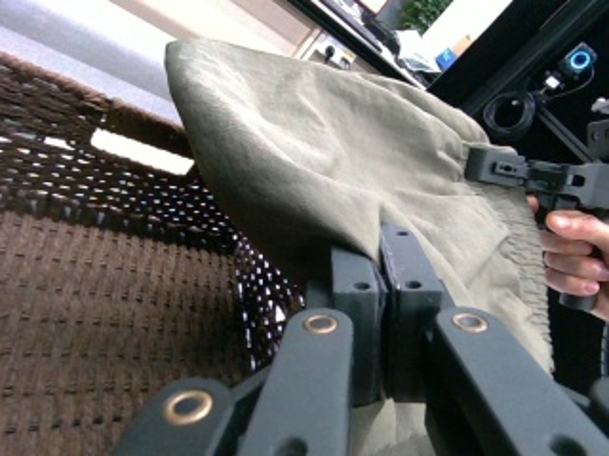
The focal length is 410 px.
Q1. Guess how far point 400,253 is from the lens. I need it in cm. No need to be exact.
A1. 10 centimetres, roughly.

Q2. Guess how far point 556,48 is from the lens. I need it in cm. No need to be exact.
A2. 129 centimetres, roughly.

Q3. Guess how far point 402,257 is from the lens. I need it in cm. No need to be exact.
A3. 9 centimetres, roughly.

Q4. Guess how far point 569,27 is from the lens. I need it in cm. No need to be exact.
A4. 123 centimetres, roughly.

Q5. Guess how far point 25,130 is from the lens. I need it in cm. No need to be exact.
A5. 31 centimetres, roughly.

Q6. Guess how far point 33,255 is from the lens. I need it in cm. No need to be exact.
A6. 32 centimetres, roughly.

